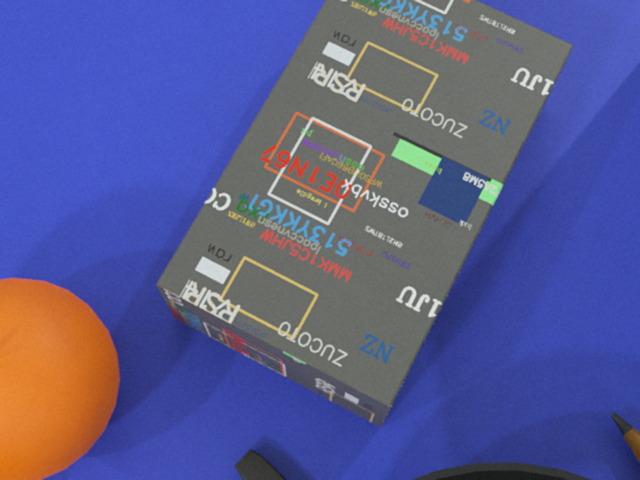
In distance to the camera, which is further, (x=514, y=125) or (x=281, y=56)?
(x=281, y=56)

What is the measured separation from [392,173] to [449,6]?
0.264 ft

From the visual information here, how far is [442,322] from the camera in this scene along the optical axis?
0.467m

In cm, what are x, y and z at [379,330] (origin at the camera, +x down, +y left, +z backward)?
(3.5, -2.3, -40.5)

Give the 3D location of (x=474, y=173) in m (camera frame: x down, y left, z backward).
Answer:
(-0.027, -0.062, -0.425)

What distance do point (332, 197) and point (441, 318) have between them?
8.5 centimetres

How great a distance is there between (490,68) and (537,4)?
0.312 feet

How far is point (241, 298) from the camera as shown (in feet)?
1.341

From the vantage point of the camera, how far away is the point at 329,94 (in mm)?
435

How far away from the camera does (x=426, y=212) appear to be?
42.0cm

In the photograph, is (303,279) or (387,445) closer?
(303,279)

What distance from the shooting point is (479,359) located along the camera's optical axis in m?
0.463

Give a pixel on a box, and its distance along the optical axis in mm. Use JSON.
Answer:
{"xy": [363, 191], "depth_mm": 422}

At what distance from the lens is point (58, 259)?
1.559ft

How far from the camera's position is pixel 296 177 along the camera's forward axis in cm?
42.4

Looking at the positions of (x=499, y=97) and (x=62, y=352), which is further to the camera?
(x=499, y=97)

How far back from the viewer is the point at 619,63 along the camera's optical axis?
0.506 metres

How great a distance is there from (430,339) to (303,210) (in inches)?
3.57
